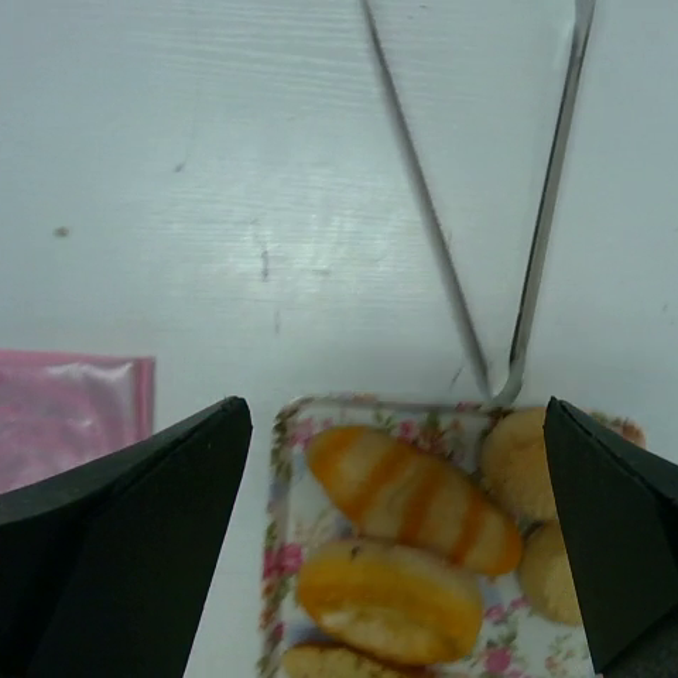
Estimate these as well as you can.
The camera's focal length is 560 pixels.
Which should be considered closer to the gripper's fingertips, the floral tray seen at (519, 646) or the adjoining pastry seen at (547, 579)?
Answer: The adjoining pastry.
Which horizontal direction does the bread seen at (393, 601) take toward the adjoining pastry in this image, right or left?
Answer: Right.
